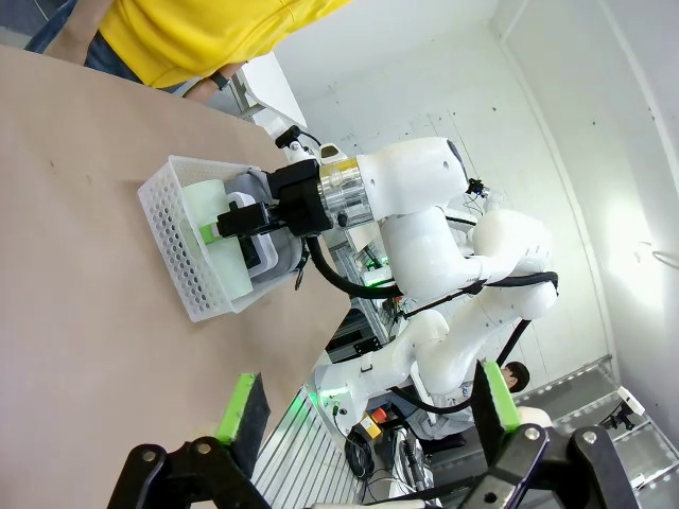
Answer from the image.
which nearer the spot at pixel [636, 258] vs the spot at pixel [605, 367]	the spot at pixel [636, 258]
Euclidean distance the spot at pixel [554, 319] to the spot at pixel [359, 109]	2.75m
depth margin the spot at pixel [578, 278] over the spot at pixel [62, 395]	2.93m
